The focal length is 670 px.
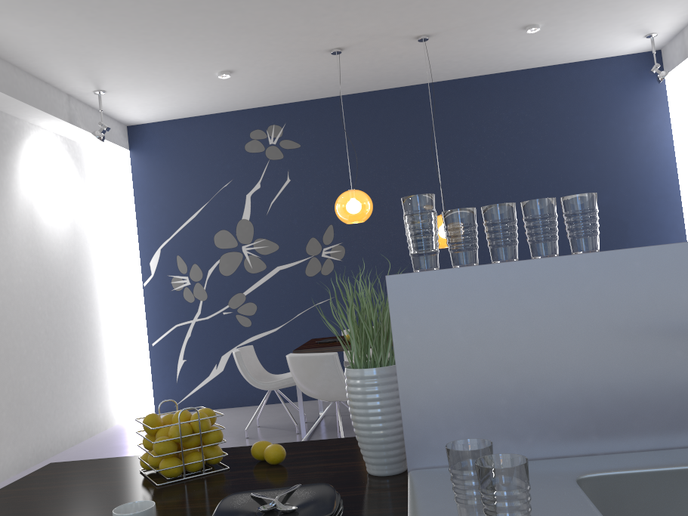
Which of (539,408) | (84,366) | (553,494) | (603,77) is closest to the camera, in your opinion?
(553,494)

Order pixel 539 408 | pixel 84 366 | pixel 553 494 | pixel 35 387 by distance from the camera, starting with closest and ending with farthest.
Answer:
1. pixel 553 494
2. pixel 539 408
3. pixel 35 387
4. pixel 84 366

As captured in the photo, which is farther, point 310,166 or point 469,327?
point 310,166

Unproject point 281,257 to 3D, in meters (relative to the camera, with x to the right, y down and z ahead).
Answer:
(-0.74, -0.01, 7.86)

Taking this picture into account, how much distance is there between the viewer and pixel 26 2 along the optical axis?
4647 mm

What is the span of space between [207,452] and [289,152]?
21.0 feet

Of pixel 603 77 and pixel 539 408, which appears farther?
pixel 603 77

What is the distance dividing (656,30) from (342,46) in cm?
325

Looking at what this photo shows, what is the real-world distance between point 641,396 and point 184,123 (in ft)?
24.3

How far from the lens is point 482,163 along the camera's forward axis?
766 centimetres

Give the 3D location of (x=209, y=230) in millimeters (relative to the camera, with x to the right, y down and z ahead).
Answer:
(-1603, -324, 7951)

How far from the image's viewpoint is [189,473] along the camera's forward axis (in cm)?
170

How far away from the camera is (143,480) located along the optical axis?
5.57ft

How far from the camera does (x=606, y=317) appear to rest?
1.32m

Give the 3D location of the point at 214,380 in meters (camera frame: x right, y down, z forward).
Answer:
(-1.54, 1.45, 7.89)

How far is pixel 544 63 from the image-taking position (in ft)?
24.6

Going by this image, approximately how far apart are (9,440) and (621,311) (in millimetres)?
5623

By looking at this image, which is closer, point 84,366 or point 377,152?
point 84,366

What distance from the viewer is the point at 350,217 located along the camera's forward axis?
6125 millimetres

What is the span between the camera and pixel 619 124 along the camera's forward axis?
296 inches

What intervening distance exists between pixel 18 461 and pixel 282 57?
4309 mm

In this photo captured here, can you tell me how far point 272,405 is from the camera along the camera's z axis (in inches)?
305

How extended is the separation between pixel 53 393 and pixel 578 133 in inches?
242
